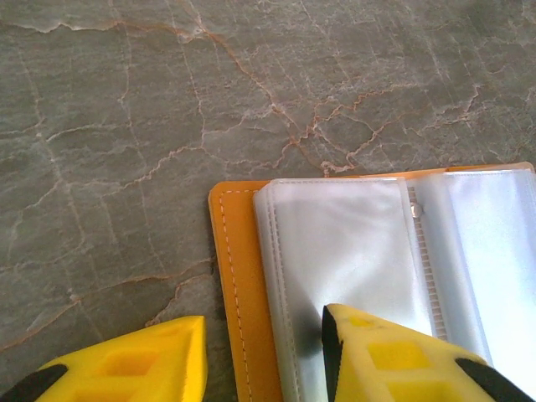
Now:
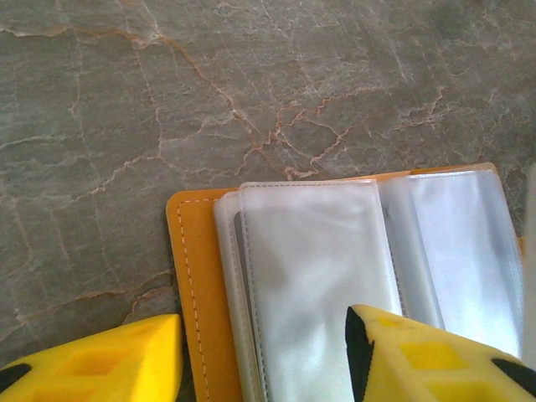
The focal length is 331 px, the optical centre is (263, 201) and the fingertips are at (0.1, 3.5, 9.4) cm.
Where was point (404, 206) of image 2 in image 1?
[440, 203]
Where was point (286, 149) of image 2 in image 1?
[322, 144]
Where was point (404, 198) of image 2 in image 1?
[441, 195]
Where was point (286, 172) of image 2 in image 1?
[322, 167]
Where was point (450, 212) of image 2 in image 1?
[488, 210]
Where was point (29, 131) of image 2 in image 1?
[83, 120]
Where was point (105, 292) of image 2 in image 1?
[151, 277]
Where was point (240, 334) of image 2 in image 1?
[276, 324]
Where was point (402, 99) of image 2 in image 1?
[437, 96]
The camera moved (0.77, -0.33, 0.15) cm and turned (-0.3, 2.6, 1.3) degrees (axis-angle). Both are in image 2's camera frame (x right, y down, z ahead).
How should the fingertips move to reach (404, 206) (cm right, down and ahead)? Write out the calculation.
Same point in image 1: (440, 203)
Lens distortion: small, but the shift is too small to rely on once the turn is undone
Depth by eye ≈ 12.6 cm
Right of the camera = (x − centre x) × depth / focal length = (404 − 263) × 12.6 / 331 = 5.4 cm
Down from the camera = (y − centre y) × depth / focal length = (206 − 201) × 12.6 / 331 = 0.2 cm
Offset = (right, down, depth) − fingertips = (5.4, 0.2, 12.6) − (0.1, 3.5, 9.4) = (5.3, -3.3, 3.2) cm
Between the fingers? no
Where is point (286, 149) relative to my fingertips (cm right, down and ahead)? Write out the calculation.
Same point in image 1: (322, 144)
Lens distortion: small
Without the rotation = (322, 144) rotated by (0.3, -2.6, -1.3) degrees = (305, 141)
Shift in x = 305 − 286 = 19 px
Pixels from centre = 305 − 263 = 42 px
Depth = (focal length × move right − pixels from centre × move ahead) / shift = (331 × 0.77 − 42 × 0.15) / 19 = (254.87 − 6.3) / 19 = 248.57 / 19 = 13.1 cm
Right of the camera = (x − centre x) × depth / focal length = (286 − 263) × 13.1 / 331 = 0.9 cm
Down from the camera = (y − centre y) × depth / focal length = (149 − 201) × 13.1 / 331 = -2.1 cm
Offset = (right, down, depth) − fingertips = (0.9, -2.1, 13.1) − (0.1, 3.5, 9.4) = (0.8, -5.6, 3.7) cm
Between the fingers? no
